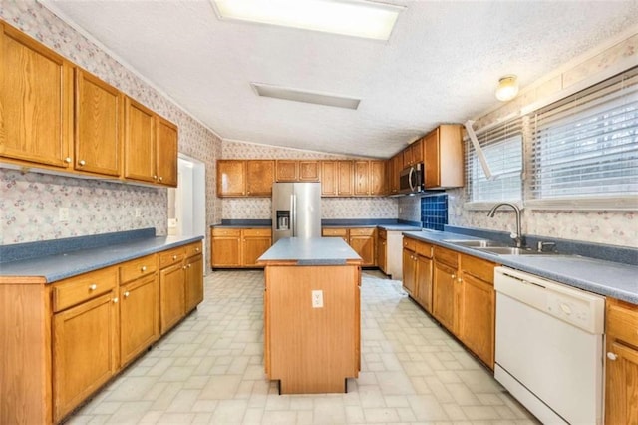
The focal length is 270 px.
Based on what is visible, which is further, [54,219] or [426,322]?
[426,322]

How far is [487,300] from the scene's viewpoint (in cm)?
195

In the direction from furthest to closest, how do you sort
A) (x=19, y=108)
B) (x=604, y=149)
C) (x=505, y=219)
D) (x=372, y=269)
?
(x=372, y=269) → (x=505, y=219) → (x=604, y=149) → (x=19, y=108)

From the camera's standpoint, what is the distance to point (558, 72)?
1.98 metres

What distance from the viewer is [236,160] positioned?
5320mm

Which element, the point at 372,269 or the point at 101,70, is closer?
the point at 101,70

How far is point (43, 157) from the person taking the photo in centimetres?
153

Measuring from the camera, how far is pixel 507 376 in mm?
1713

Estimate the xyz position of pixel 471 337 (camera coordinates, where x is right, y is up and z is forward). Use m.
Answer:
(1.20, -0.99, 2.16)

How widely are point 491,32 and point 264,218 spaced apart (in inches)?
183

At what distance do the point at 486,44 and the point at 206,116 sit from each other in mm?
3644

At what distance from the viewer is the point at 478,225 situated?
2961mm

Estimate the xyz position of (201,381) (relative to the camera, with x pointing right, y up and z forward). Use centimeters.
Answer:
(-81, -117, 190)

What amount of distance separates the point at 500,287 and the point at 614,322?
24.8 inches

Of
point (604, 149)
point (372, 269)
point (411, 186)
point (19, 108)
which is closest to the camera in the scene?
point (19, 108)

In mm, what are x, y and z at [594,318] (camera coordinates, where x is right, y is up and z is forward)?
(1172, -451, 1166)

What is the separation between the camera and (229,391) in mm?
1795

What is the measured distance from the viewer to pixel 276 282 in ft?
5.82

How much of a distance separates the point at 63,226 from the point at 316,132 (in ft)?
10.5

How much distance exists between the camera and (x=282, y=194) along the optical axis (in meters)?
4.93

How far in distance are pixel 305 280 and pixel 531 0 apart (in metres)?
1.91

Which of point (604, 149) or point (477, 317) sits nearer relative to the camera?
point (604, 149)

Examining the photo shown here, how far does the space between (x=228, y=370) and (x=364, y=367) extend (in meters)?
1.01
